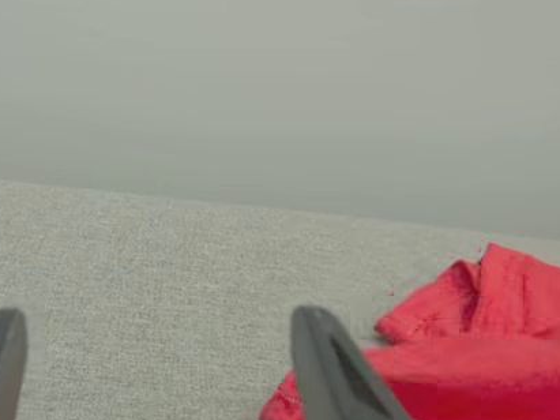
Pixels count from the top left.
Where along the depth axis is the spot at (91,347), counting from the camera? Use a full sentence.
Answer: The spot at (91,347) sits 27.8 centimeters from the camera.
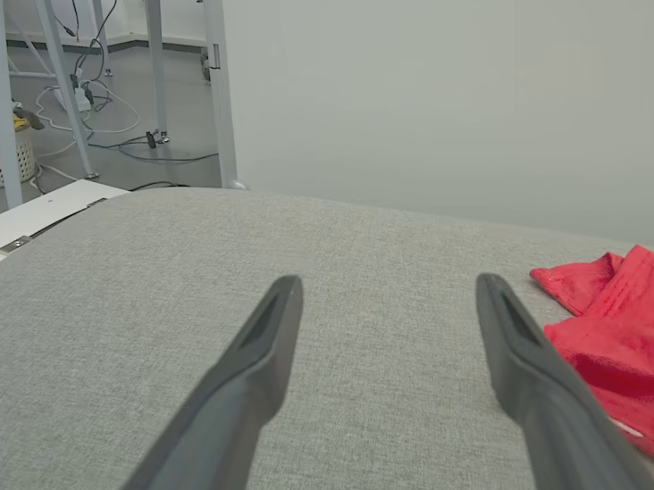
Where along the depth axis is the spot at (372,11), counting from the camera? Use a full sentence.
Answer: The spot at (372,11) sits 56.7 centimeters from the camera.
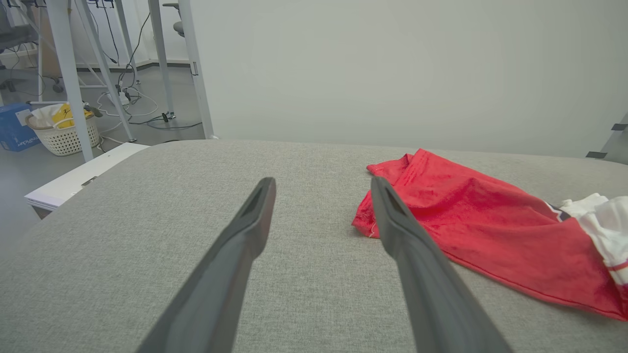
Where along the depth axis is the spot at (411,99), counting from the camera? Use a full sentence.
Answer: The spot at (411,99) sits 63.3 centimeters from the camera.
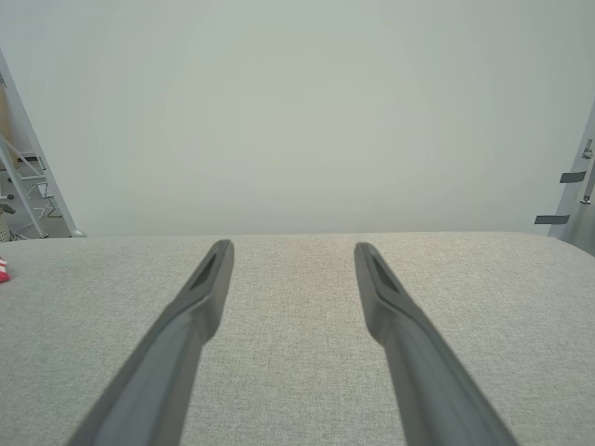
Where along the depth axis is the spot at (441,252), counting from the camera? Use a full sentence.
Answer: The spot at (441,252) sits 42.4 centimeters from the camera.
